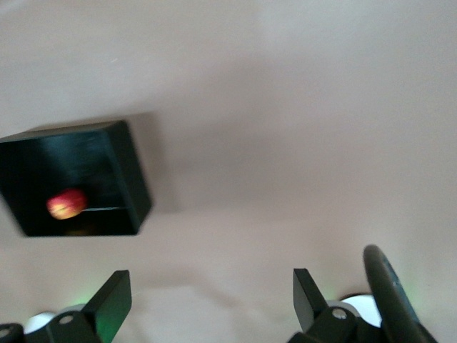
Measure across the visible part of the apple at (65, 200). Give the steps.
Actual size: about 6.3 cm
Edge pixels: (61, 192), (74, 216)
Apparent size = sqrt((74 - 61)^2 + (216 - 192)^2) = 27 px
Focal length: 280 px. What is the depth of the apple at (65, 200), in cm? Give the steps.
Depth = focal length * actual size / apparent size = 280 * 6.3 / 27 = 65.3 cm
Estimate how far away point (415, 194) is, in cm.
55.3
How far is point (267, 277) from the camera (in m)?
0.712
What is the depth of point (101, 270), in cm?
81.6
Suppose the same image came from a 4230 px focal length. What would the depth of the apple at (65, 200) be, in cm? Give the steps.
Depth = focal length * actual size / apparent size = 4230 * 6.3 / 27 = 987.0 cm
